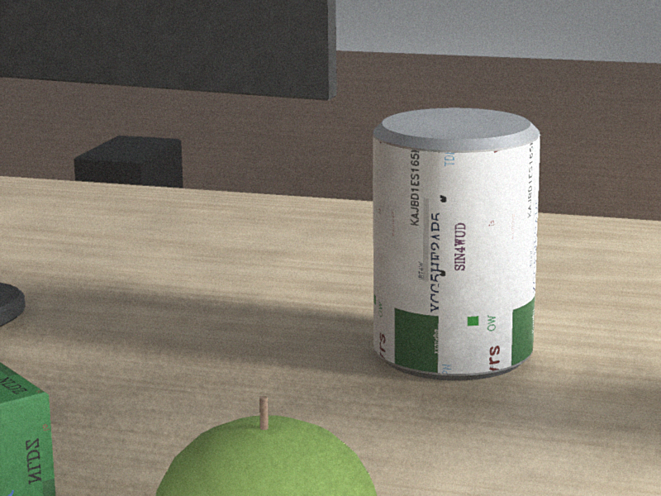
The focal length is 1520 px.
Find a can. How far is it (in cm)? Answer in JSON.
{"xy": [454, 241], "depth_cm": 65.3}
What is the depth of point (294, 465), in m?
0.448
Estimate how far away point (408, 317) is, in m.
0.670
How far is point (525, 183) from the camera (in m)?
0.659
